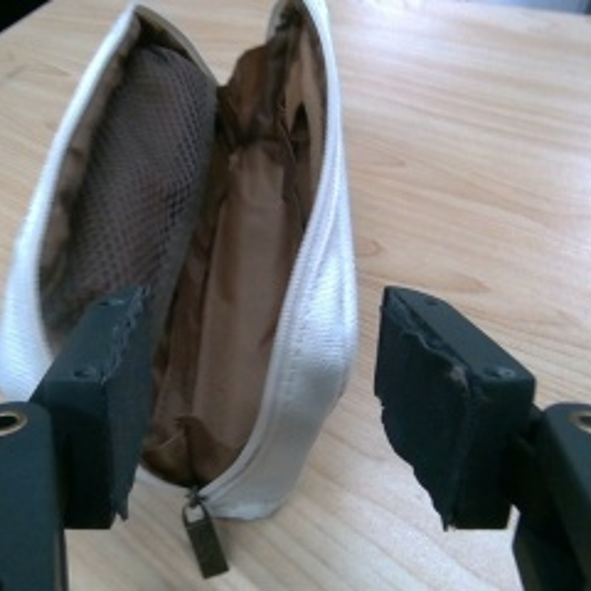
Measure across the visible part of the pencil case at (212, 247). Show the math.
Real size ≈ 9.3 cm
Endpoints: (27, 210), (353, 275)
Apparent size = √((353 − 27)² + (275 − 210)²) = 332 px
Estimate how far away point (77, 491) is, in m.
0.07
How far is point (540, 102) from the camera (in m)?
0.31
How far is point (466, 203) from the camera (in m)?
0.27
